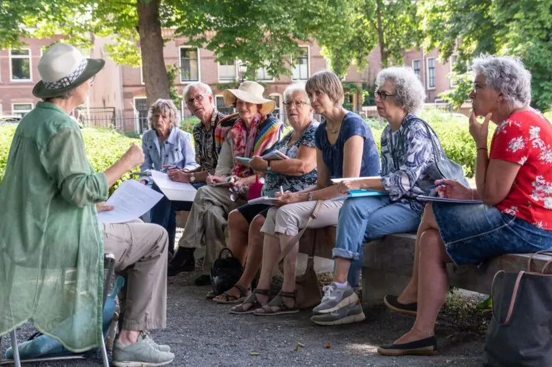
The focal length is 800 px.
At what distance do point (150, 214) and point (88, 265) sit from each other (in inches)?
138

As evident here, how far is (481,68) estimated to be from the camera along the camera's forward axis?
4000 millimetres

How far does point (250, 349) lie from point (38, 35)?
1776cm

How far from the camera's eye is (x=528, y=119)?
12.4 feet

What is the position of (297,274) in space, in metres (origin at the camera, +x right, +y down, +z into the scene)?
(0.16, 0.70, 6.13)

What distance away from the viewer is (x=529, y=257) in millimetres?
3791

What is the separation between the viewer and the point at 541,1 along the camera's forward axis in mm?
24648

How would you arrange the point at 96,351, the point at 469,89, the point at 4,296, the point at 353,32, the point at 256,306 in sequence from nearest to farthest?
the point at 4,296, the point at 96,351, the point at 256,306, the point at 353,32, the point at 469,89

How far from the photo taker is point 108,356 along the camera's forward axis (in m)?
4.19

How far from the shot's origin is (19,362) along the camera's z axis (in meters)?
3.78

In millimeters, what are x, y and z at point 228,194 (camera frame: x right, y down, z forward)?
(-388, 91, 6541)

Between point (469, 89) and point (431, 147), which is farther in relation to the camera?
point (469, 89)

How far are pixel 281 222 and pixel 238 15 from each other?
12440mm

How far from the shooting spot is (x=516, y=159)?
3.73 metres

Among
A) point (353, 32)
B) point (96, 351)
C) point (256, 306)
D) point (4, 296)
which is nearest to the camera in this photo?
point (4, 296)

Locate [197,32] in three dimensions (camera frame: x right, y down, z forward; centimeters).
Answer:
(-169, -325, 1714)

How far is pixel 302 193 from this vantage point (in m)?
5.46

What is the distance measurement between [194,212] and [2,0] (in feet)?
38.1

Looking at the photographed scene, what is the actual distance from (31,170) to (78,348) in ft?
2.77

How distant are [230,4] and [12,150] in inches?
541

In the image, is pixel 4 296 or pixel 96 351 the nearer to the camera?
pixel 4 296

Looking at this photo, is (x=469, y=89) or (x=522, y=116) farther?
(x=469, y=89)

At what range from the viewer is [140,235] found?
3.96 meters
